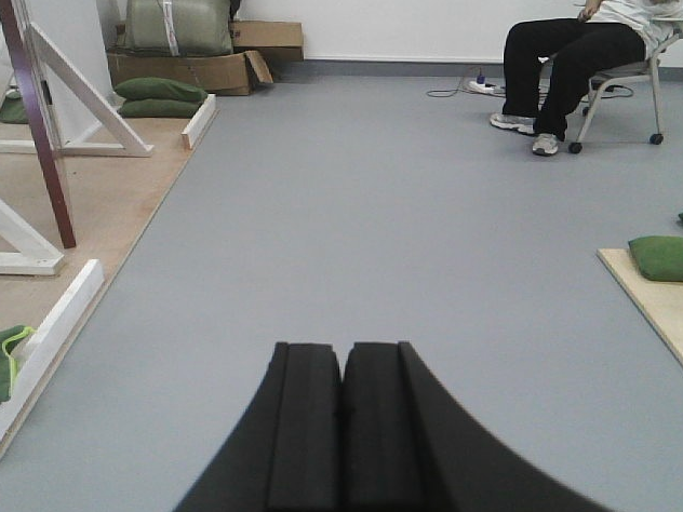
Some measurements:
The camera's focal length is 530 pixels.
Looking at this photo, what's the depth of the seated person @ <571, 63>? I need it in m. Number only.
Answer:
2.39
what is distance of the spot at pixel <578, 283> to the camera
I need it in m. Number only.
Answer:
1.72
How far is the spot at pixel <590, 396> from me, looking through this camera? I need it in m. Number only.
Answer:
1.31
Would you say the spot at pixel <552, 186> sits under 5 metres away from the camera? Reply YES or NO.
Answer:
YES.
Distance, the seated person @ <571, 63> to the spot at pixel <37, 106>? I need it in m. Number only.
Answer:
2.14
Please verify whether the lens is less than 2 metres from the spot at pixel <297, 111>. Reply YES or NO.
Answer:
NO.
